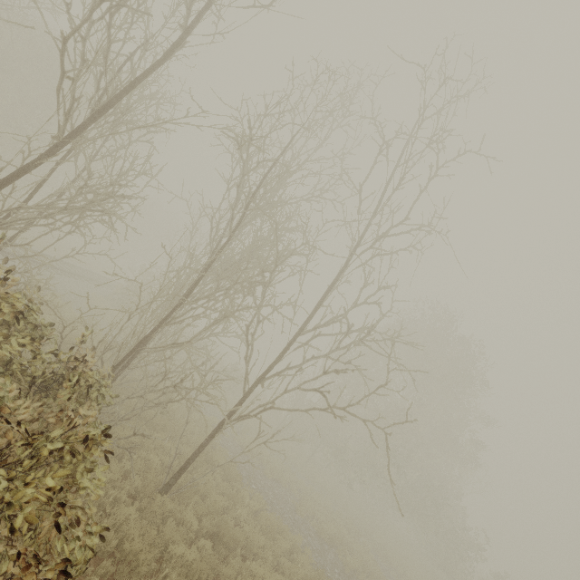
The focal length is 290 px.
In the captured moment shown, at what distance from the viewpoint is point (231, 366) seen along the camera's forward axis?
85.3 feet

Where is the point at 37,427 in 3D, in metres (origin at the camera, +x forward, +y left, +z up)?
(3.83, 3.34, -1.81)

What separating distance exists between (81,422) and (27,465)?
599mm

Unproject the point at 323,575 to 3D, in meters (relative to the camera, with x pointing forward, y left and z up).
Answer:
(9.62, -1.10, -9.48)

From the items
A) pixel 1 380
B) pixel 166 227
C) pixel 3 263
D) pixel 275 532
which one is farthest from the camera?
pixel 166 227

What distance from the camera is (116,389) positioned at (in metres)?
10.5

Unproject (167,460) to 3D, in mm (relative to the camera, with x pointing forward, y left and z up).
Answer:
(8930, 3781, -5260)

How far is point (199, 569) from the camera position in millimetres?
6137

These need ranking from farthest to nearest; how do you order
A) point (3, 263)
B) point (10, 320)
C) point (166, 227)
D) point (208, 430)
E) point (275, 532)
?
point (166, 227), point (208, 430), point (275, 532), point (3, 263), point (10, 320)

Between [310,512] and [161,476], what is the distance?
10.6 metres

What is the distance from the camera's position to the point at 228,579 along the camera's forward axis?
23.8ft

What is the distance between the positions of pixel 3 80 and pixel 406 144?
24.0 meters

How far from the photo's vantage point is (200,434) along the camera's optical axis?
12.7 meters

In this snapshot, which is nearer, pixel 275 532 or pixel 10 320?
pixel 10 320

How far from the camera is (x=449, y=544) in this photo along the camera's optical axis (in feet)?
72.3

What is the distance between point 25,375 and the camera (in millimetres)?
4605

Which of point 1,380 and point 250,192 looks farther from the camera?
point 250,192

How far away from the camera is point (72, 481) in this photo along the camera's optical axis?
3639 mm

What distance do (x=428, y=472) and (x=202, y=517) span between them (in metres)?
23.6

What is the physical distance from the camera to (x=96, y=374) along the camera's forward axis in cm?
522

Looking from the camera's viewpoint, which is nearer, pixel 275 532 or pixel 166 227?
pixel 275 532

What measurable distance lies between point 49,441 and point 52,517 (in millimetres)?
888
